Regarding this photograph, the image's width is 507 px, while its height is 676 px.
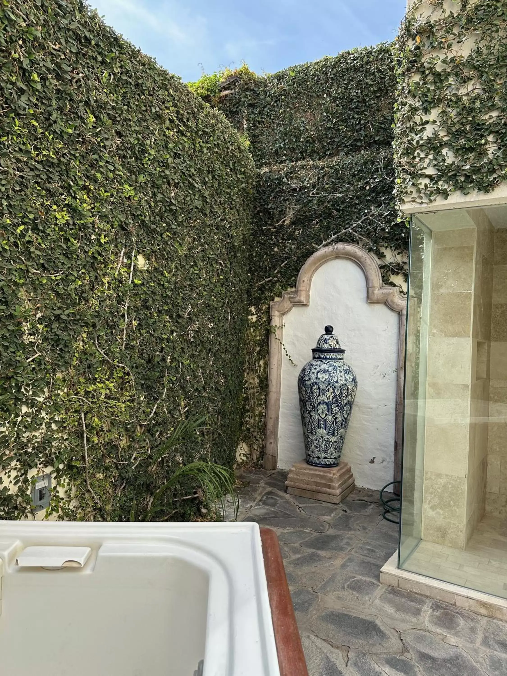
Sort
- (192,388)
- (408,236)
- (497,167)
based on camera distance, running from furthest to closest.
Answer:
(408,236), (192,388), (497,167)

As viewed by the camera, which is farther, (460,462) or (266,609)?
(460,462)

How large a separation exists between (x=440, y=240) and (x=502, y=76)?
2.76 feet

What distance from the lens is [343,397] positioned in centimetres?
388

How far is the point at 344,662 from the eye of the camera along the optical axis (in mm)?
1905

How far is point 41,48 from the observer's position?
2.07m

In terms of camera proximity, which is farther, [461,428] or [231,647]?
[461,428]

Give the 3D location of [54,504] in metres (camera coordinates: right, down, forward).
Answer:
(-0.97, 0.81, 2.29)

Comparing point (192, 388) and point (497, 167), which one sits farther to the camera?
point (192, 388)

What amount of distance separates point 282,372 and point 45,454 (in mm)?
2776

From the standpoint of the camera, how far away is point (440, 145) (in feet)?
7.99

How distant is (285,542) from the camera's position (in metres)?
3.03

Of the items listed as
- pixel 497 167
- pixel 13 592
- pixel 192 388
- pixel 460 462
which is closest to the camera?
pixel 13 592

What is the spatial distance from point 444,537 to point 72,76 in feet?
10.4

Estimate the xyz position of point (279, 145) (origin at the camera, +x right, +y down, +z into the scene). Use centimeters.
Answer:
(30, -225, 546)

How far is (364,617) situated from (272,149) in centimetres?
484

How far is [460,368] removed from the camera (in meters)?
2.73

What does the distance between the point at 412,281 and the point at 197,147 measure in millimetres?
1800

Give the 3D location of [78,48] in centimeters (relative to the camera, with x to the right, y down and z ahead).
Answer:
(-85, -140, 227)

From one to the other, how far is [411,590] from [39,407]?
2110 mm

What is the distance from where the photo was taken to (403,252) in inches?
162

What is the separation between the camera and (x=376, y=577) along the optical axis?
2611 millimetres

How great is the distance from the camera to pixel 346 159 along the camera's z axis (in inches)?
173
